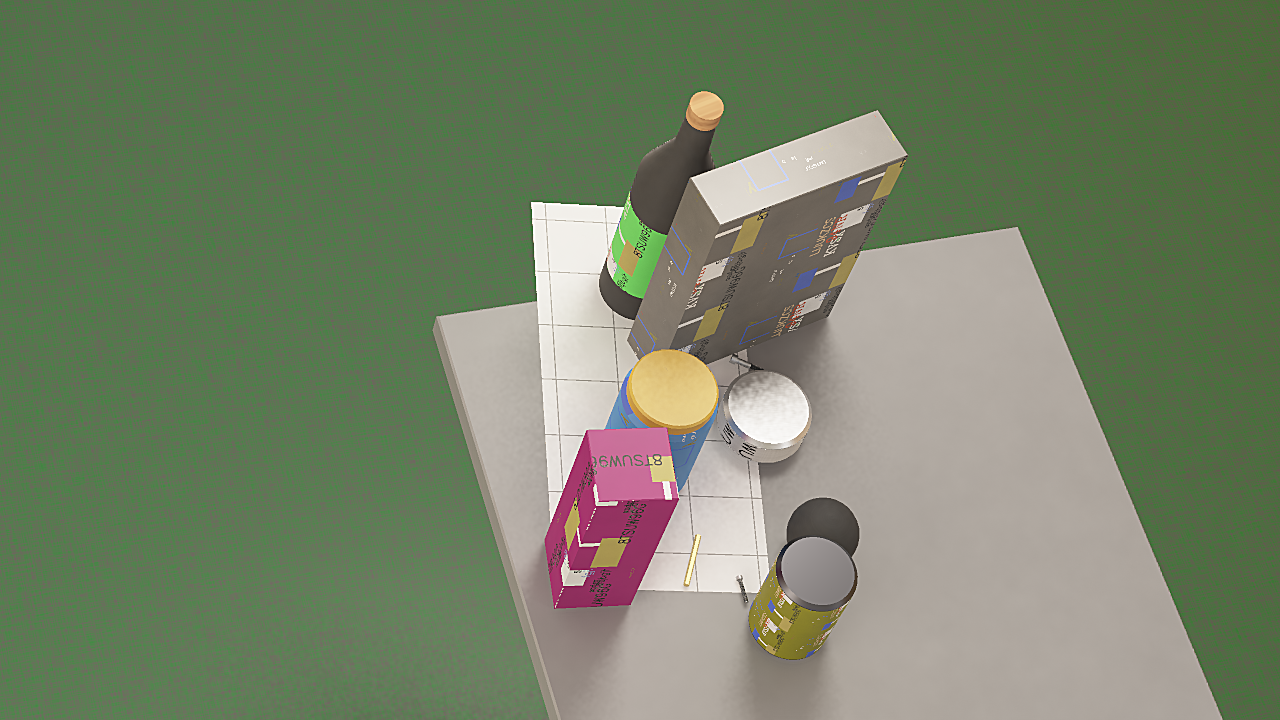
Looking through the camera, the can at (764, 416) is about 2.6 meters away.
The box at (767, 241) sits 2.5 meters from the camera.
The camera is separated from the bottle at (657, 205) by 2.5 meters.
